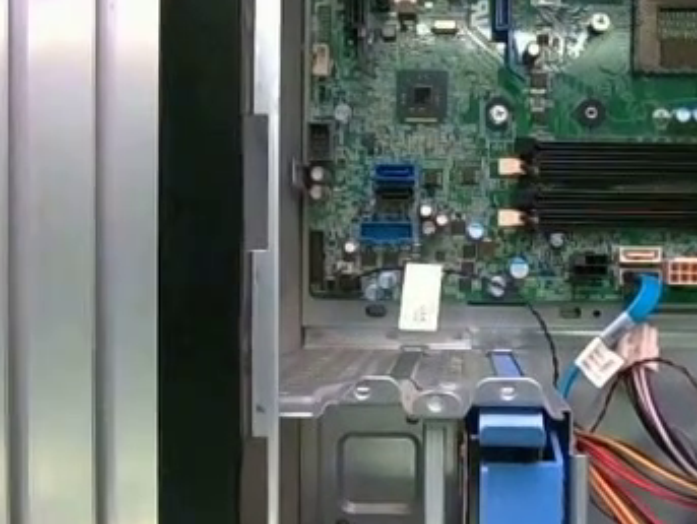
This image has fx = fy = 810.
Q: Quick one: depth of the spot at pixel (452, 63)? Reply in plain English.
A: It's about 13 in away.
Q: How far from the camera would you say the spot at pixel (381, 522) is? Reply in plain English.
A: Close to 14 in.
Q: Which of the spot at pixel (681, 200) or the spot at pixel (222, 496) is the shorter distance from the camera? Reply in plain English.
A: The nearer one is the spot at pixel (222, 496).
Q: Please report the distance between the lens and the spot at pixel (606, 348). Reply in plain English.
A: Close to 11 in.
